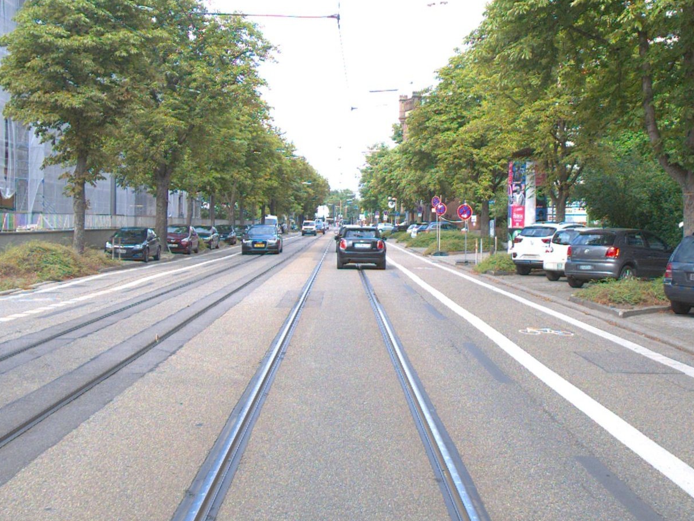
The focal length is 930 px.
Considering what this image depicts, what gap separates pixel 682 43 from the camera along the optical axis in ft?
64.9

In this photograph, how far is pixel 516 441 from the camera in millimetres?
6694

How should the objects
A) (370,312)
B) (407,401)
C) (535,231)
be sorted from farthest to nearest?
1. (535,231)
2. (370,312)
3. (407,401)

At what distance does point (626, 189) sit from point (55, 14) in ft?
78.5

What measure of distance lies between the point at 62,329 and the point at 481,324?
6.21 metres

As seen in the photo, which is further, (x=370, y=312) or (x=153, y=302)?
(x=153, y=302)

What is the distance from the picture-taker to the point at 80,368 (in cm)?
978

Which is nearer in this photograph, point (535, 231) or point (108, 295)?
point (108, 295)

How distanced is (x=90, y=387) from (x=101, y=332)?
4350 millimetres

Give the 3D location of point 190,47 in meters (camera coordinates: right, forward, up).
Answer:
(-7.28, 43.23, 9.47)

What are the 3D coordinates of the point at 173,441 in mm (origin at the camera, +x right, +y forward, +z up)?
(-1209, 6566, -1203)

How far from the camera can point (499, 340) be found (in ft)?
40.8

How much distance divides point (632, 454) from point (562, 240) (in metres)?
20.5

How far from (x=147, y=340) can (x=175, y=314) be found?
3.46 m

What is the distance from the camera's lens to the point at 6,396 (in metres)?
8.30

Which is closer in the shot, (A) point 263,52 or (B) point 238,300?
(B) point 238,300

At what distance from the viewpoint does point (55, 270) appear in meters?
26.1

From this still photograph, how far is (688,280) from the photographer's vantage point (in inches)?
634

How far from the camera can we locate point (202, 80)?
4102 centimetres

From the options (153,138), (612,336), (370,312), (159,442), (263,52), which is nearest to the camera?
(159,442)

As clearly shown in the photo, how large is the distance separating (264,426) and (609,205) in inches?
1369

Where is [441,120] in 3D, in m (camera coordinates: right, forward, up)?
(5.12, 50.34, 7.25)

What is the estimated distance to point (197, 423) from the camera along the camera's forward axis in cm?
711
